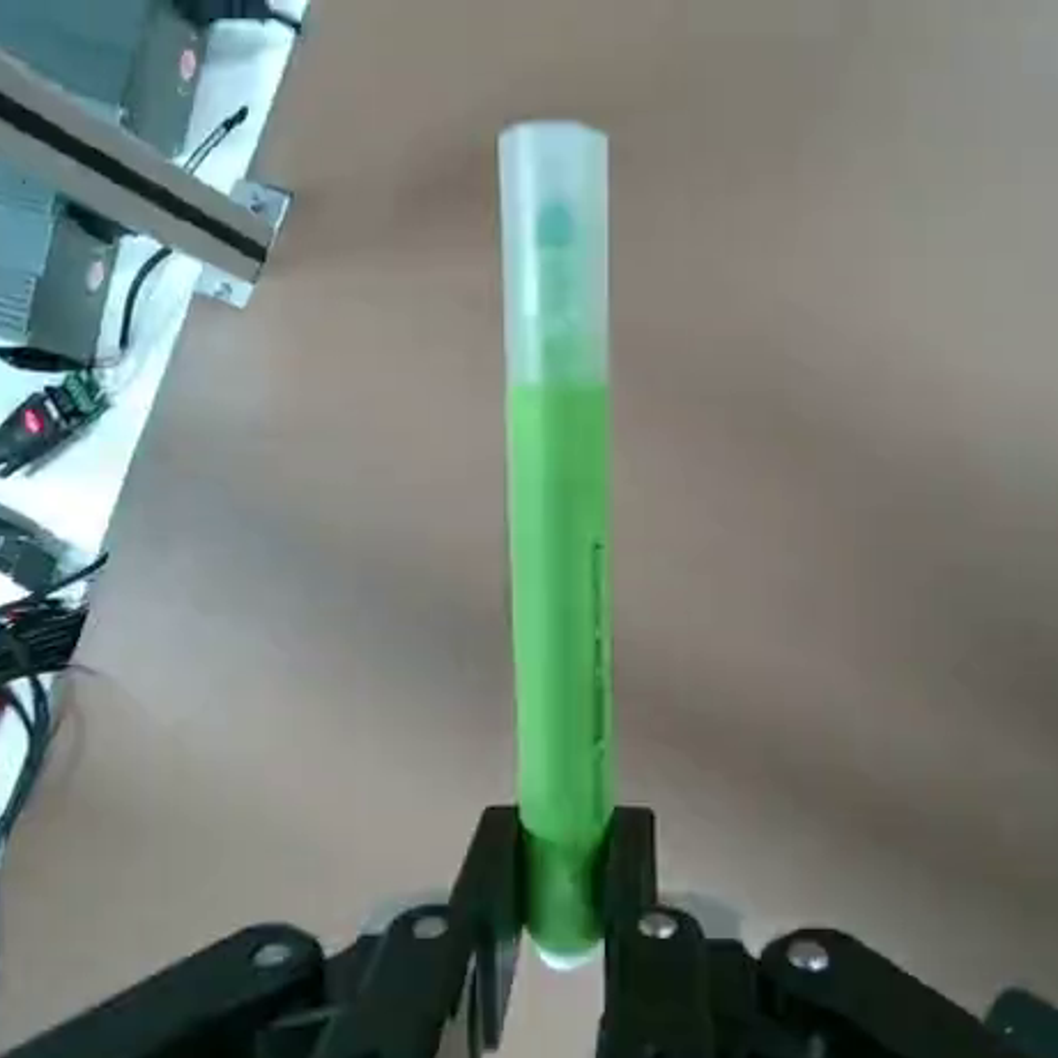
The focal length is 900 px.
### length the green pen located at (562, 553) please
12.5 cm.

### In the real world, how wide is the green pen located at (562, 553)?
1.4 cm.

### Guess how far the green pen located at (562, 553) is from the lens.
13.0 cm.

